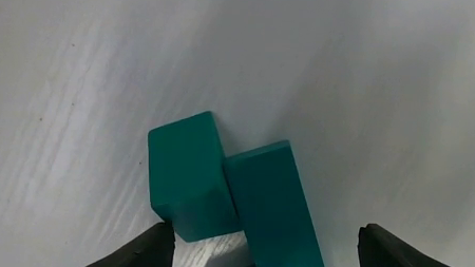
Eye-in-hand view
In the picture, if the long bar slid a little to the left, would the sideways gap between the long bar and the chunky block at 190,175 widen?
(A) yes
(B) no

(B) no

Scanning the image from left to right, is the chunky block at 190,175 passed before the long bar?
(A) no
(B) yes

(B) yes

